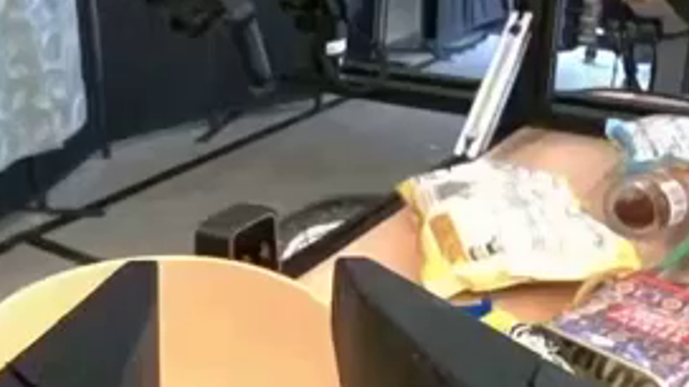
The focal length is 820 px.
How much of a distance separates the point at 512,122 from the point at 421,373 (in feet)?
2.47

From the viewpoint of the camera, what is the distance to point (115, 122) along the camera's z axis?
123.84 inches

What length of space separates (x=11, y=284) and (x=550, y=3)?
1917mm

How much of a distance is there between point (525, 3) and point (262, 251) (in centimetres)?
42.0

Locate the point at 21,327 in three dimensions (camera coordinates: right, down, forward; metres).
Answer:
(-0.135, 0.057, 0.330)

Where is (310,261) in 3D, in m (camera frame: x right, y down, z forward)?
(-0.024, 0.044, 0.537)

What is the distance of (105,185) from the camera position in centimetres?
293.3

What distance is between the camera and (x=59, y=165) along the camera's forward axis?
291.3 centimetres

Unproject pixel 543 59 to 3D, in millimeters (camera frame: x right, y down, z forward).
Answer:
(176, -123, 795)

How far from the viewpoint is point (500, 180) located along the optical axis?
55.8cm

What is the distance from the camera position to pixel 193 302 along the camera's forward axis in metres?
0.37

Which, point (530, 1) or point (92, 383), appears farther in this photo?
point (530, 1)

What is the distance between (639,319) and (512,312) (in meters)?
0.09

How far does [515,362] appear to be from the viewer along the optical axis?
8.2 cm

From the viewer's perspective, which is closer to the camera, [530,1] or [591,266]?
[591,266]

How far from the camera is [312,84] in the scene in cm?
93.6

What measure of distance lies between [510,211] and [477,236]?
0.109 feet

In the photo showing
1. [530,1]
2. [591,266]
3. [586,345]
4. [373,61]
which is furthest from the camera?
[373,61]

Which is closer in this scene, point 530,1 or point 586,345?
point 586,345

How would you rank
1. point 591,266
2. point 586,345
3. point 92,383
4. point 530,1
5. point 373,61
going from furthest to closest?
point 373,61 > point 530,1 > point 591,266 > point 586,345 > point 92,383

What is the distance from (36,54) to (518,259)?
2512mm

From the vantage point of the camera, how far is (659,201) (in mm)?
577

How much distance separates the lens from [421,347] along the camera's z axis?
0.283 feet
